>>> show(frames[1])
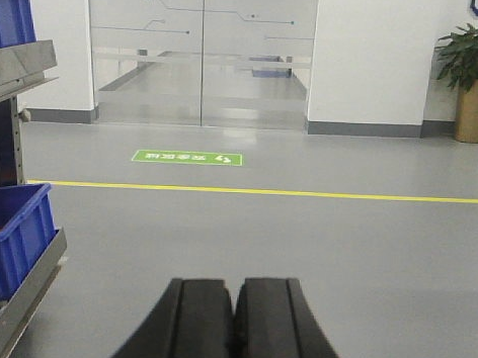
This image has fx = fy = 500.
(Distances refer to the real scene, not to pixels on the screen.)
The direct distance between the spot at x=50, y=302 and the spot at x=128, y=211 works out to 3 feet.
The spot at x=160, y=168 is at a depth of 10 feet.
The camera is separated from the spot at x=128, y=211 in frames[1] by 8 feet.
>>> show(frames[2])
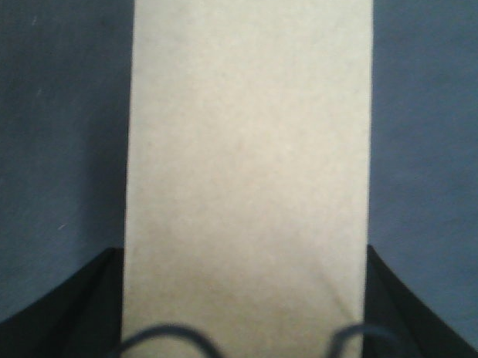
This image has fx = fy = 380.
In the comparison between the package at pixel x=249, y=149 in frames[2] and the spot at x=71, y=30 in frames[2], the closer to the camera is the package at pixel x=249, y=149 in frames[2].
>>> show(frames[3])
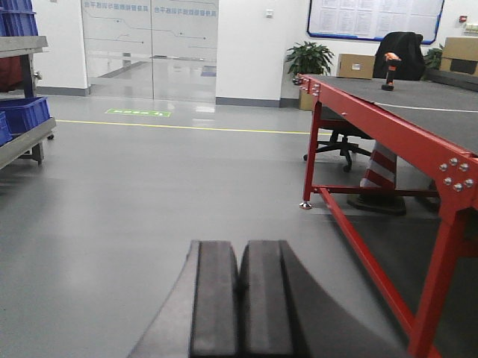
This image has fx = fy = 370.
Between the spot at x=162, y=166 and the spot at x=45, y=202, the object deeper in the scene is the spot at x=162, y=166.
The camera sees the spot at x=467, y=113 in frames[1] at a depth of 13 feet.
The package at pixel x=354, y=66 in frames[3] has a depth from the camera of 8 feet.
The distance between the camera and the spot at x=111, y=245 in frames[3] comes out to 6 feet.
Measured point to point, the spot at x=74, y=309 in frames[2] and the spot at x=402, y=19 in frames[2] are 1 foot apart.
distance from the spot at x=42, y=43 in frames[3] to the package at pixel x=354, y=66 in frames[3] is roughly 7 feet
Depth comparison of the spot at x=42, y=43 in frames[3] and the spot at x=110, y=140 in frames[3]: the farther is the spot at x=110, y=140 in frames[3].
